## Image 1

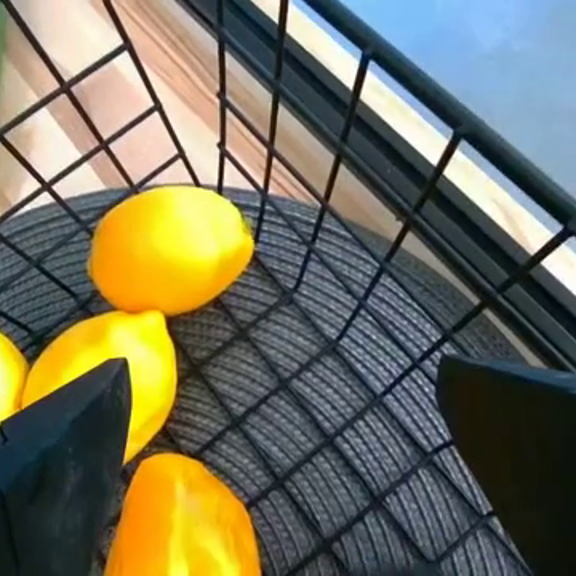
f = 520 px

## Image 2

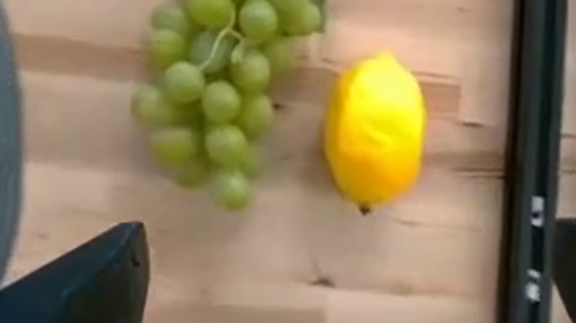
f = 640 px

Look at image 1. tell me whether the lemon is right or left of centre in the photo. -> Left
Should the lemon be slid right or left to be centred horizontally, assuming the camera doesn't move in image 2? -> Left
